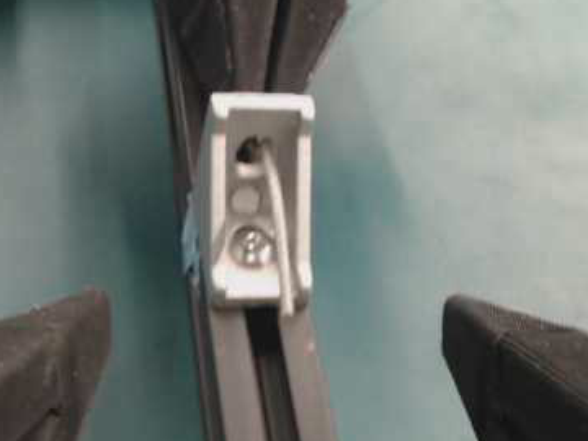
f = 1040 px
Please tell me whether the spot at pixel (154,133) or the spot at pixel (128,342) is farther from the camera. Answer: spot at pixel (154,133)
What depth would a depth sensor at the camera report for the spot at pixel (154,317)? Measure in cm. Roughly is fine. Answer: 23
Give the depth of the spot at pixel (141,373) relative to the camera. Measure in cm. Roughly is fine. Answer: 22
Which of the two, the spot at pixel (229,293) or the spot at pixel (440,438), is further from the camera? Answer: spot at pixel (440,438)
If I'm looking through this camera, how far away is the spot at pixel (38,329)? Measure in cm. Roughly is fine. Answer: 14
